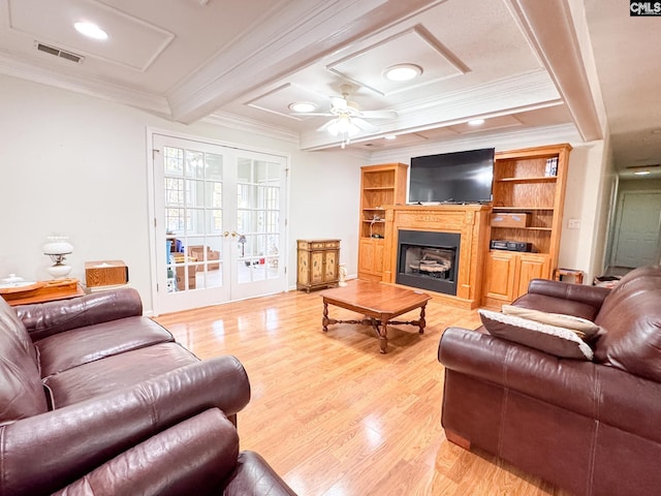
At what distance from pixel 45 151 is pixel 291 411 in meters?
3.19

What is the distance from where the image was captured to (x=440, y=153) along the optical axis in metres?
5.05

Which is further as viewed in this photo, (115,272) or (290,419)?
(115,272)

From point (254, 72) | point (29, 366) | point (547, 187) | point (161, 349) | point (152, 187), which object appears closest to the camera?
point (29, 366)

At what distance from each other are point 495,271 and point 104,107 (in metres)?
5.02

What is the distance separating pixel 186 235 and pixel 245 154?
135 centimetres

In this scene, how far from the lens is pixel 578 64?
212cm

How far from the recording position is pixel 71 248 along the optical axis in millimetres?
2844

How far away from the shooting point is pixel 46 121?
2895 mm

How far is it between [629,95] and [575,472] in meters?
3.85

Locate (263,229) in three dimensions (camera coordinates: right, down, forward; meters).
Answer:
(-0.99, -0.27, 4.70)

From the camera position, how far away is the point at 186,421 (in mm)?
941

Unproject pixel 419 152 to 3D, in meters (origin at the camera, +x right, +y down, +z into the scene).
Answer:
(1.51, -1.61, 5.34)

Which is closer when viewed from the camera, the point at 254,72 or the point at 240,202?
the point at 254,72

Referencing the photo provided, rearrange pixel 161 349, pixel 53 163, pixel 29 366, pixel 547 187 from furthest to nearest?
pixel 547 187
pixel 53 163
pixel 161 349
pixel 29 366

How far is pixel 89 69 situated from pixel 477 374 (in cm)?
389

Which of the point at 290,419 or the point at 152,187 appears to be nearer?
the point at 290,419

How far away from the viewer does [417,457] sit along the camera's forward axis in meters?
1.67

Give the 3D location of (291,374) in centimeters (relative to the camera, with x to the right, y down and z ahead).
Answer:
(-31, 100, 249)

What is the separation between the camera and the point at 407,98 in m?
3.41

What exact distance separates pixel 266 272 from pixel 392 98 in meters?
2.93

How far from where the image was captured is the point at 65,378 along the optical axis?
1.46 m

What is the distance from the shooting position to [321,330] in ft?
11.2
